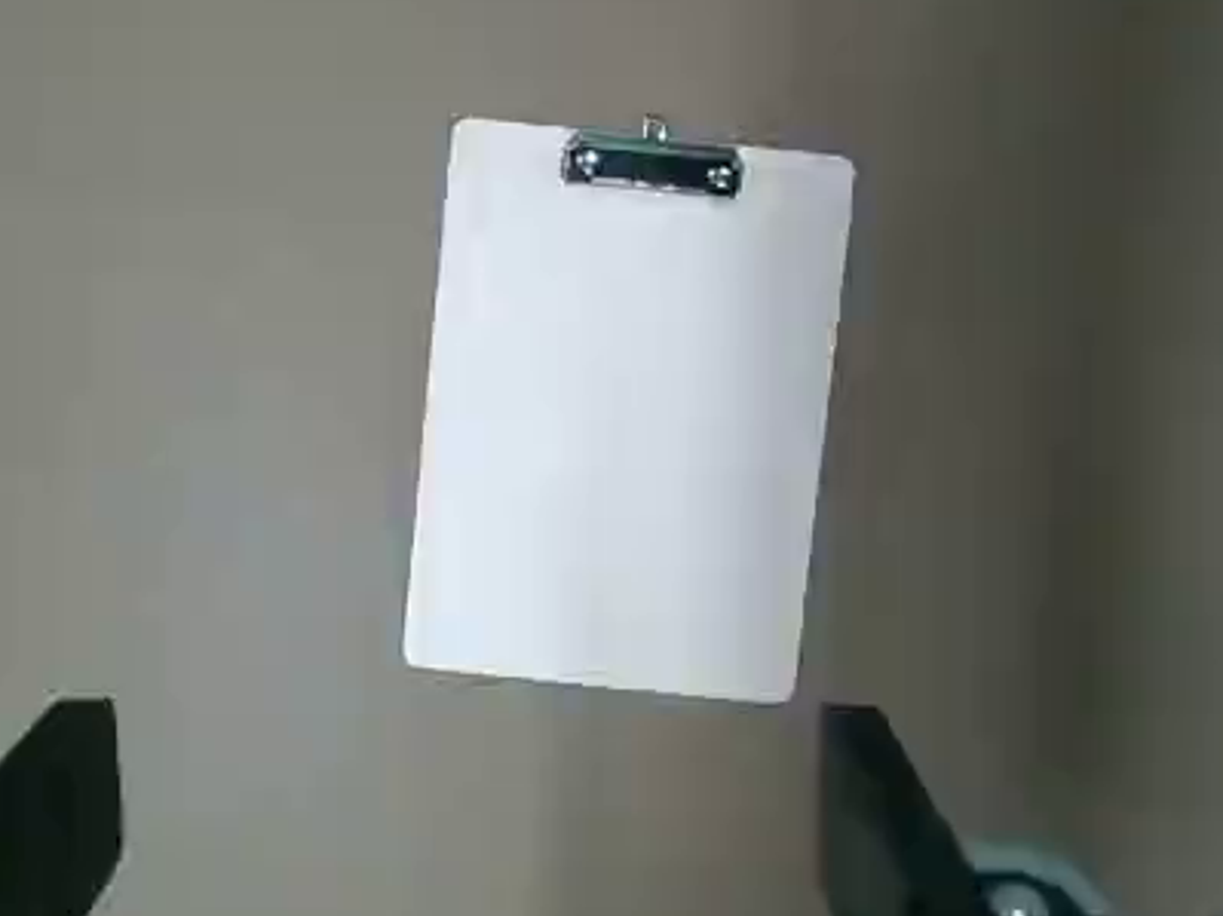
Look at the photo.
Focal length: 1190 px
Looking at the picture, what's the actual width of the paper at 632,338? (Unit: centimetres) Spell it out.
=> Twenty-two centimetres
